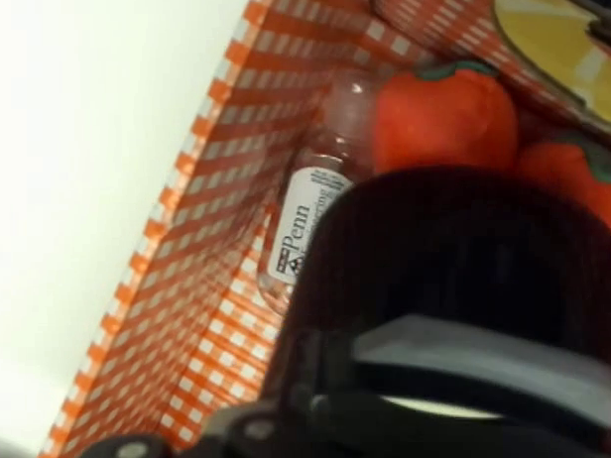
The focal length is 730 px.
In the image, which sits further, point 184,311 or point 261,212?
point 261,212

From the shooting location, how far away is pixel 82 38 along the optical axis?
0.29m

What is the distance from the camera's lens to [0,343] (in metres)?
0.33

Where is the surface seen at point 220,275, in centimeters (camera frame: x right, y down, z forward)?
(-3.2, 1.8, 28.0)

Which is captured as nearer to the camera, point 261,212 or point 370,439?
point 370,439

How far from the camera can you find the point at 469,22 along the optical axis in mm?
204

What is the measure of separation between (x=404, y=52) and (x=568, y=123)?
64mm

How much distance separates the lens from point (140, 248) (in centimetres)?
20.4

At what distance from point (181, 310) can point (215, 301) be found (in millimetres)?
45

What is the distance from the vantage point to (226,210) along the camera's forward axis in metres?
0.24

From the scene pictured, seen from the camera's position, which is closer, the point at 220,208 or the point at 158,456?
the point at 158,456

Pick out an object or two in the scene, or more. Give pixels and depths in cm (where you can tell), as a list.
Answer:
- black pot (435, 239)
- checked box (226, 170): 21.5 cm
- clear bottle (305, 219)

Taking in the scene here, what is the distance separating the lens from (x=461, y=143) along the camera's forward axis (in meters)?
0.23

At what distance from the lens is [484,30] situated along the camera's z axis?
203 millimetres

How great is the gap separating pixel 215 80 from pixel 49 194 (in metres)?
0.15

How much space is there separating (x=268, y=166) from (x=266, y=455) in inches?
6.08

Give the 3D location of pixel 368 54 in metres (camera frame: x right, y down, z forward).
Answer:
(0.023, -0.063, 0.266)

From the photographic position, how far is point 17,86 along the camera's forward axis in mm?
297
